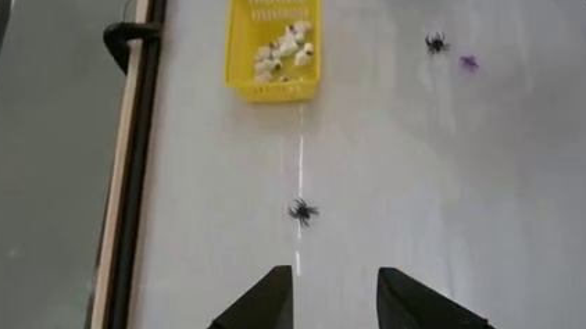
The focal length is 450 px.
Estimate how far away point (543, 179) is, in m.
0.50
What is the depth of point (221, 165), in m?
0.55
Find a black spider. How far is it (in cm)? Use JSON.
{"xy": [302, 211], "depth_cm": 51.9}
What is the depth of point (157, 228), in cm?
53.2
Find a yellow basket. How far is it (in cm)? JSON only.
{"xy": [268, 3], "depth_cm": 58.7}
